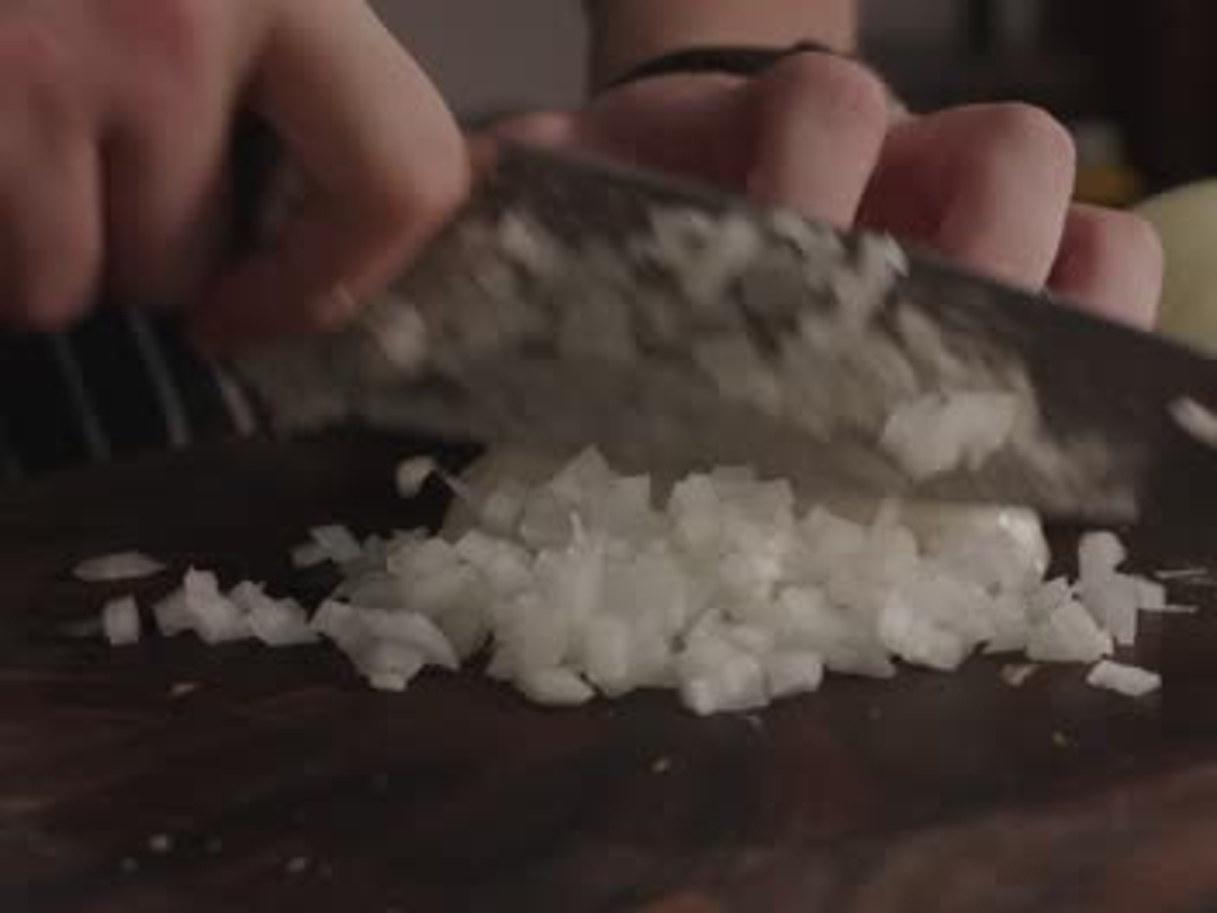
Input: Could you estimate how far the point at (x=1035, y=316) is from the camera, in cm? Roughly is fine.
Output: It's 55 centimetres away.
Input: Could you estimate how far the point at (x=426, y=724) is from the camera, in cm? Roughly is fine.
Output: It's 53 centimetres away.
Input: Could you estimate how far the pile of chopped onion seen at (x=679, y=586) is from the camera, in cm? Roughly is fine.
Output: It's 56 centimetres away.
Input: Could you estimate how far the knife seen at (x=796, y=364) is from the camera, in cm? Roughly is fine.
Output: It's 57 centimetres away.
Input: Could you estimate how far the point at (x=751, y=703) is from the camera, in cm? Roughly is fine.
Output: It's 54 centimetres away.
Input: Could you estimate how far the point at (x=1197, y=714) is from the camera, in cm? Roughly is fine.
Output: It's 54 centimetres away.
